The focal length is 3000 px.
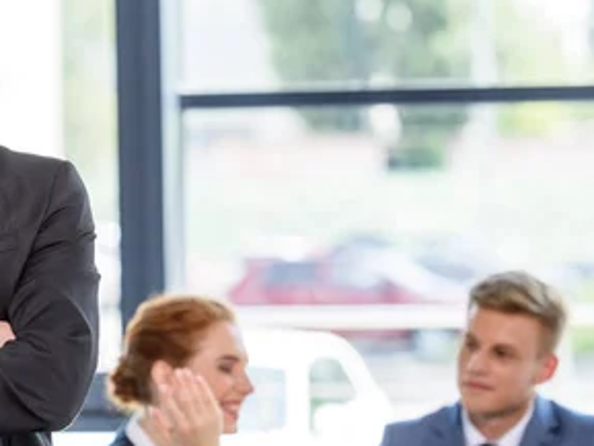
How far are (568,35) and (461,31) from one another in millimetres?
307

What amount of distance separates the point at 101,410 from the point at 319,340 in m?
0.65

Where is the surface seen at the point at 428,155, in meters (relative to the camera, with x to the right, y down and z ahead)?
(0.37, -0.19, 8.47)

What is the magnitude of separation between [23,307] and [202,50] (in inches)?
188

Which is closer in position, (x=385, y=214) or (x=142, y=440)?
(x=142, y=440)

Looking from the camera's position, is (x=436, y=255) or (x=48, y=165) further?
(x=436, y=255)

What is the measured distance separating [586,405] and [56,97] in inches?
70.0

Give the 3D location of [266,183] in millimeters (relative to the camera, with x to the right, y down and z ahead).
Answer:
(-88, -112, 8589)

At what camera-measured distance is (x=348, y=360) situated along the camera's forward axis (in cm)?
844

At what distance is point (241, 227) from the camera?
859 centimetres

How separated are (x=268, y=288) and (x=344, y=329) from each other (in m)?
0.25

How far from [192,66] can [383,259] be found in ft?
2.60

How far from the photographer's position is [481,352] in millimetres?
7158

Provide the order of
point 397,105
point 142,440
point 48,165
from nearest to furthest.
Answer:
point 48,165 < point 142,440 < point 397,105

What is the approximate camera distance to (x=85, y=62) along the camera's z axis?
8643 millimetres

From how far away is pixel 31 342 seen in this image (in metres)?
3.86

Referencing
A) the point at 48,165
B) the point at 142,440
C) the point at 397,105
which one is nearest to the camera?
the point at 48,165

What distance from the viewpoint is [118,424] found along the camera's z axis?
335 inches

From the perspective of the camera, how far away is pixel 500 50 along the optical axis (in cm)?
838

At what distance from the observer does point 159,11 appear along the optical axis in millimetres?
8530

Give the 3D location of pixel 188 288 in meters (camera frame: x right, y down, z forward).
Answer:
(-0.31, 0.19, 8.64)

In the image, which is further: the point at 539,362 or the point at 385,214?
the point at 385,214

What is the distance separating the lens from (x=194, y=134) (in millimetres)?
8638
